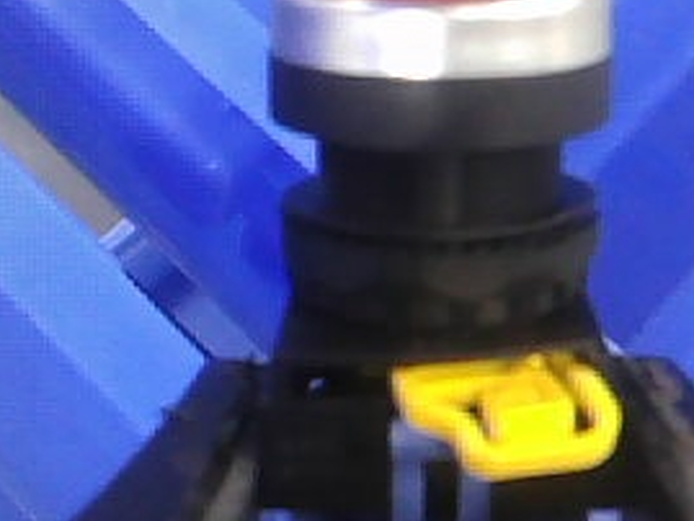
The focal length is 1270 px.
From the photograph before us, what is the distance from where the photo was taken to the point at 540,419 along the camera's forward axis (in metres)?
0.099

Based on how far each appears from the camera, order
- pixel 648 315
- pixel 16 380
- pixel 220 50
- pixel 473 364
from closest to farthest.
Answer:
pixel 473 364, pixel 220 50, pixel 16 380, pixel 648 315

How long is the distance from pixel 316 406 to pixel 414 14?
0.032m

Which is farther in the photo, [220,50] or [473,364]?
[220,50]

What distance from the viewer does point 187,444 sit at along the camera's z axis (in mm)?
97

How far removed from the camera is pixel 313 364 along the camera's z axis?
0.105 m

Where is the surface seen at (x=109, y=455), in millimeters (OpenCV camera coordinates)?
(-43, 35, 238)

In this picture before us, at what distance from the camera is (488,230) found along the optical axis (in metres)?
0.104

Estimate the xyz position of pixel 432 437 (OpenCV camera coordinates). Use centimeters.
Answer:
(0.7, 1.4, 10.2)

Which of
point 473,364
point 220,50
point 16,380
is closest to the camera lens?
point 473,364

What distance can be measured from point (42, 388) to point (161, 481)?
0.518 ft

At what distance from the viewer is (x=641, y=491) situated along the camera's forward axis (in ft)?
0.344

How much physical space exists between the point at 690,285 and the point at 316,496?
334 millimetres

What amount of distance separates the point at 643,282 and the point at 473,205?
0.333 metres

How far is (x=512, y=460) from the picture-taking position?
3.82 inches

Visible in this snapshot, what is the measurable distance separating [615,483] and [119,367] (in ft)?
0.396

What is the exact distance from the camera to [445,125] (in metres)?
0.099

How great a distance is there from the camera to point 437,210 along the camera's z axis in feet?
0.341

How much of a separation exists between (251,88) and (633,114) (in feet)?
0.803

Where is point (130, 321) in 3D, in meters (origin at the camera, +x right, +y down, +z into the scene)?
(-0.035, 0.010, 0.213)

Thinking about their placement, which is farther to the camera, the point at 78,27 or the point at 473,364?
the point at 78,27

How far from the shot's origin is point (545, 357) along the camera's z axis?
10.6cm
